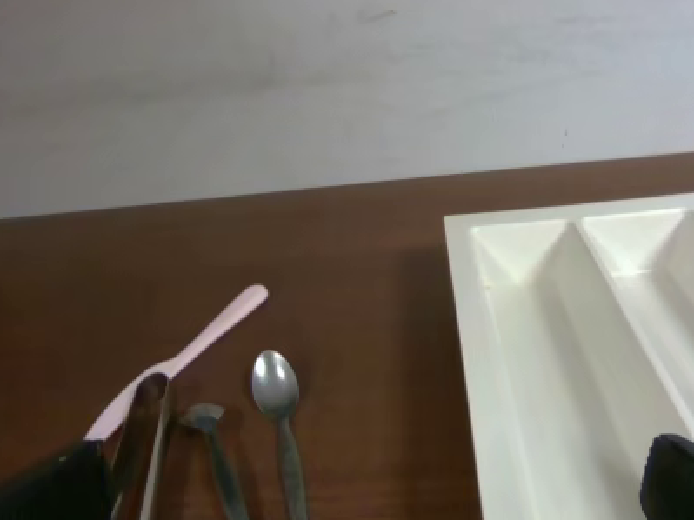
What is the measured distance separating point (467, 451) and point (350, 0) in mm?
421

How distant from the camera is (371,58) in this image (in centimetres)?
55.5

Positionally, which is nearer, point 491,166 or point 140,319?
point 140,319

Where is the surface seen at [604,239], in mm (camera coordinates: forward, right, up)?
(394, 185, 15)

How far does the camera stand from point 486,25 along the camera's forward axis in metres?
0.527

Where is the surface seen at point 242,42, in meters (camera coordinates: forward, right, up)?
(0.562, -0.101, 0.213)

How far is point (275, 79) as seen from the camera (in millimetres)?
576

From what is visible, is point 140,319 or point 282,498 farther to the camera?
point 140,319

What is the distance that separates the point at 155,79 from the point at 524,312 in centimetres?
43.7

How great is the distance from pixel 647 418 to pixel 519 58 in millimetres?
385

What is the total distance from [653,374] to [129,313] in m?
0.383

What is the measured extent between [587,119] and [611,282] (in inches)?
11.66

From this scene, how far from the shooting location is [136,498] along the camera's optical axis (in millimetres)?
306

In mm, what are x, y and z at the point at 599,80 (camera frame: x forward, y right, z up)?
(539, 247, 175)

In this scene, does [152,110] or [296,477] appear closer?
[296,477]

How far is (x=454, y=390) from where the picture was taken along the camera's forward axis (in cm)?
33.6

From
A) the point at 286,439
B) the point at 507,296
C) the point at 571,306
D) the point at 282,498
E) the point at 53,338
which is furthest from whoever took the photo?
the point at 53,338

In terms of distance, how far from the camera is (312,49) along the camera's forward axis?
0.557 meters

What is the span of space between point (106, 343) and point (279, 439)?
187 millimetres

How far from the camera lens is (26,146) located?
645mm

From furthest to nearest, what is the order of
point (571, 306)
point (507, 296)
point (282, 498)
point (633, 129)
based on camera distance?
1. point (633, 129)
2. point (507, 296)
3. point (571, 306)
4. point (282, 498)

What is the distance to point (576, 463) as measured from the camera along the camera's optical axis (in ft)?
0.918

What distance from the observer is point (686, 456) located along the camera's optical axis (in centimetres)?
8.0
